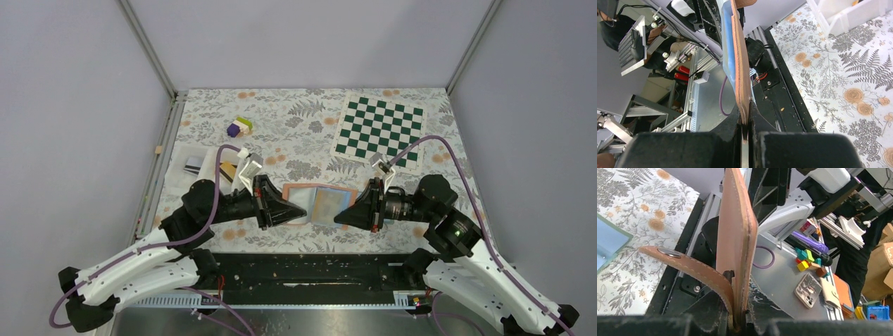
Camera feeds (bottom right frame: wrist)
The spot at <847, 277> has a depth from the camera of 146 centimetres.
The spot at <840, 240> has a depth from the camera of 140 centimetres.
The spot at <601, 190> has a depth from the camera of 54 centimetres.
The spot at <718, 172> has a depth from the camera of 77 centimetres.
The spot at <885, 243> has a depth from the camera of 328 centimetres.
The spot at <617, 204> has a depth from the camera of 55 centimetres.
